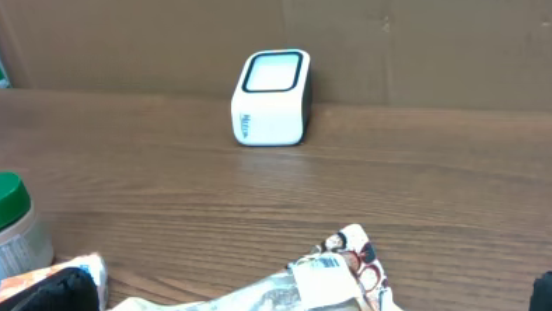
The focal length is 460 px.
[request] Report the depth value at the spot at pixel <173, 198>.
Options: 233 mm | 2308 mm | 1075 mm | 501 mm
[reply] 501 mm
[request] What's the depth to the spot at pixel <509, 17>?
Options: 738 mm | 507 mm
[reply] 507 mm
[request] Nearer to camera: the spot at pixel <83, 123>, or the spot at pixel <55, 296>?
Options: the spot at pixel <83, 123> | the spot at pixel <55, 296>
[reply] the spot at pixel <55, 296>
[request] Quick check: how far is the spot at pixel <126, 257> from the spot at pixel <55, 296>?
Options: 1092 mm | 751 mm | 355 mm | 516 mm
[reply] 355 mm
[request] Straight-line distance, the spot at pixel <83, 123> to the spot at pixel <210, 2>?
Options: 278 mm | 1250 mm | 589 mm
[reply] 278 mm
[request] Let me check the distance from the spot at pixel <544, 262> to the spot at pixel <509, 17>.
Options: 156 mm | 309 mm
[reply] 309 mm
